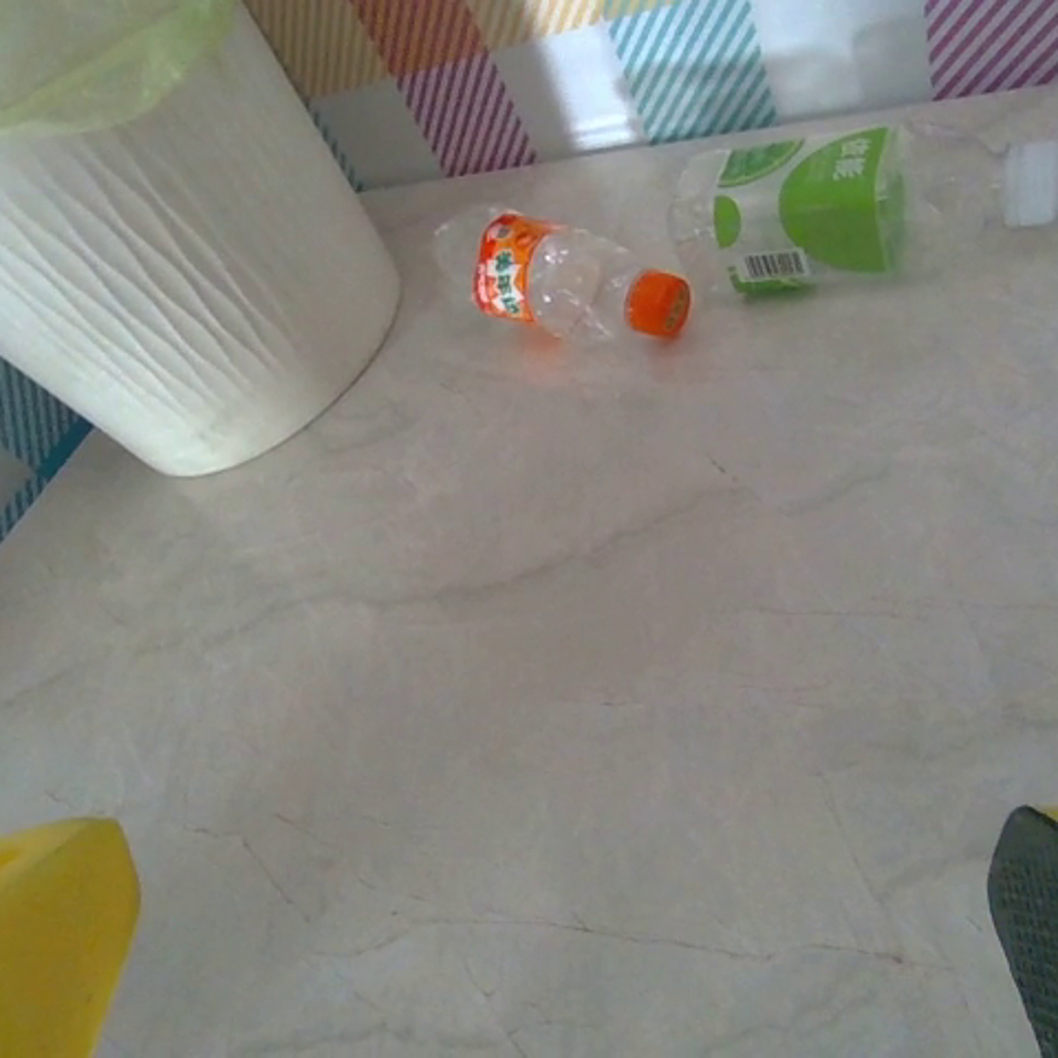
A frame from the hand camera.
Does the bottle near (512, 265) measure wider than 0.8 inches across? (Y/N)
Y.
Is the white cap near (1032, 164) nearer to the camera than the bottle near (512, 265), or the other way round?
The white cap.
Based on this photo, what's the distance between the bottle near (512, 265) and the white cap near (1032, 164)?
236 millimetres.
